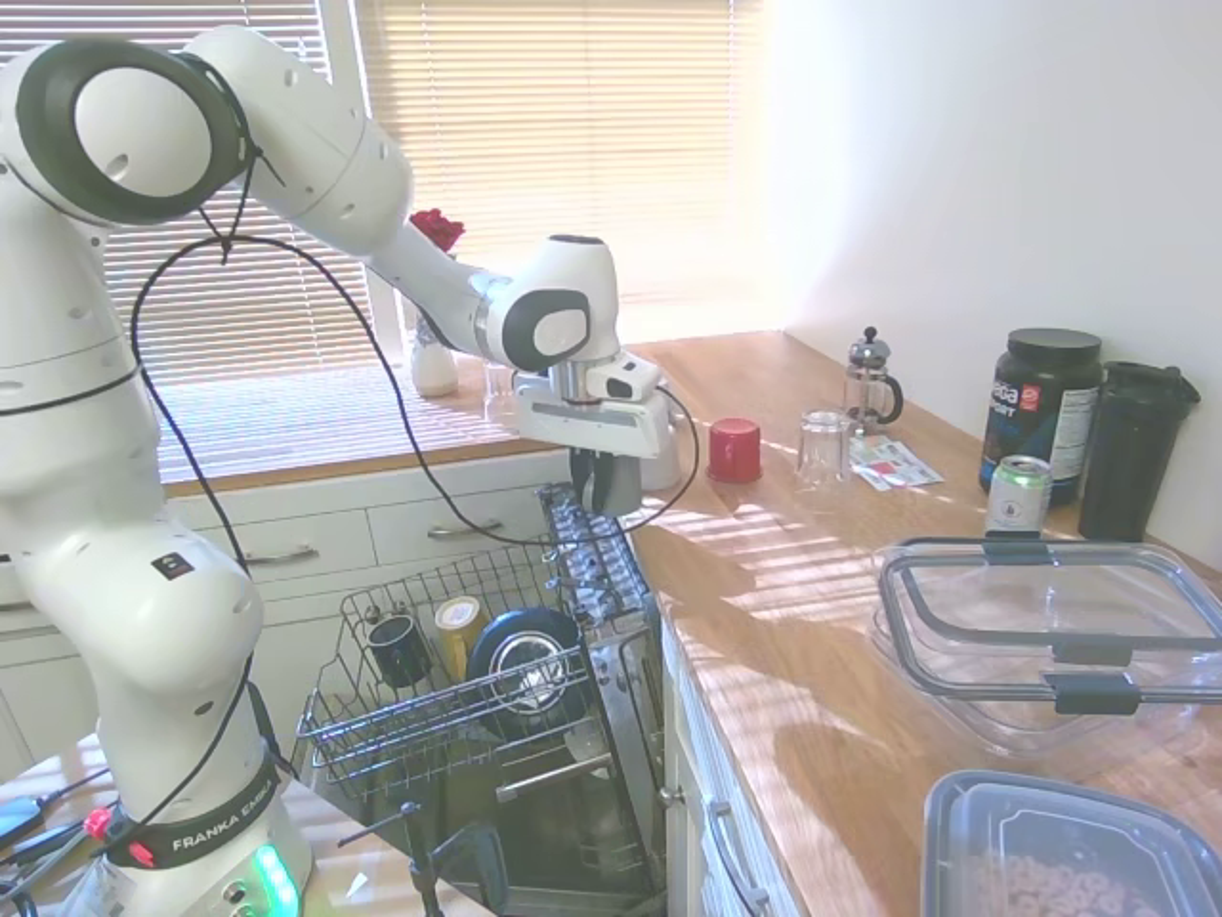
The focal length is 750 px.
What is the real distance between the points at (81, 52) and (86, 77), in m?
0.016
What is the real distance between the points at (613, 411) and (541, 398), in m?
0.098
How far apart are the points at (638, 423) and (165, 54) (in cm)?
55.9
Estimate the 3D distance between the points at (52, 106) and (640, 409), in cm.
57.8
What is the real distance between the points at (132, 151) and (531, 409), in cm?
54.7
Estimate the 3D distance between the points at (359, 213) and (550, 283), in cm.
22.6
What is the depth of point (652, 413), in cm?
85.7
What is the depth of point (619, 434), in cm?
89.5
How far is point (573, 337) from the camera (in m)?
0.792
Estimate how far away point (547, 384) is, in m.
0.916
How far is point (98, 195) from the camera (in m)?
0.441
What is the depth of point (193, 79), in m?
0.458
